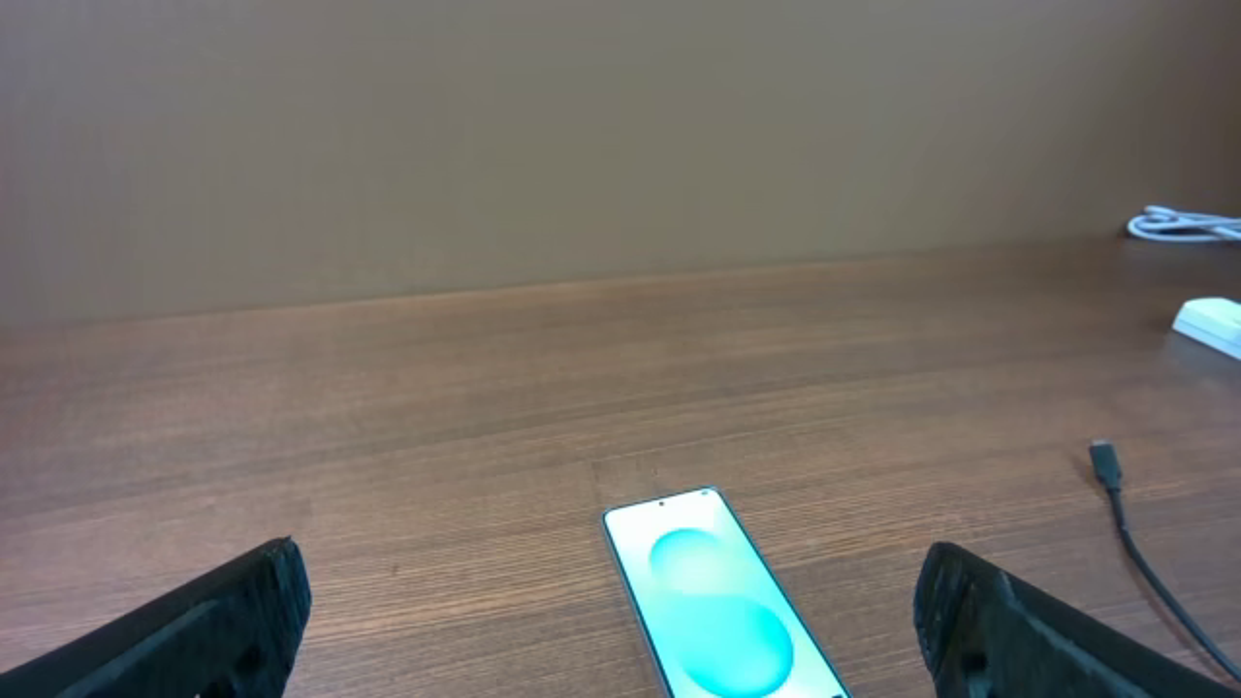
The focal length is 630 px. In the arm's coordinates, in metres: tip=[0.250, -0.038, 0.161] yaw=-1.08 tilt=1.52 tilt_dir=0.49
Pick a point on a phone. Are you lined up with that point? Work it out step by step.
Phone: pixel (733, 648)
Going straight down, the gripper lands: below the picture
Offset right in the picture ≈ 0.049 m
Offset up in the picture ≈ 0.107 m
Picture right, in the arm's axes = (cos(yaw), sin(yaw)) = (cos(-1.08), sin(-1.08)) = (0.471, -0.882)
Picture up, in the arm's axes = (-sin(yaw), cos(yaw)) = (0.882, 0.471)
Move = offset right × picture right + offset up × picture up = 0.049 × (0.471, -0.882) + 0.107 × (0.882, 0.471) = (0.117, 0.007) m
New position = tip + move = (0.250, -0.038) + (0.117, 0.007) = (0.367, -0.031) m
Distance to move = √(0.117² + 0.007²) = 0.117 m
Lined up (within 0.02 m)? 0.117 ≥ 0.02, so no
